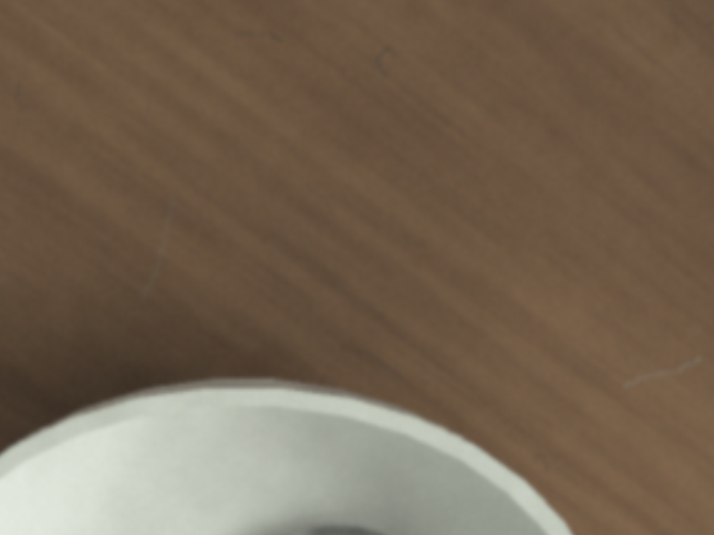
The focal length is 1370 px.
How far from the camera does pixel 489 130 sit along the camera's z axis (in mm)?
202

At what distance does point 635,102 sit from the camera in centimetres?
20.2

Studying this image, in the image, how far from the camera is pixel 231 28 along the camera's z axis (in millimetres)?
191

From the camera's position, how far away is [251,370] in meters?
0.221

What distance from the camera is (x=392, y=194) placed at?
0.677ft

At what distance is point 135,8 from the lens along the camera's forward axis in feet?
0.617
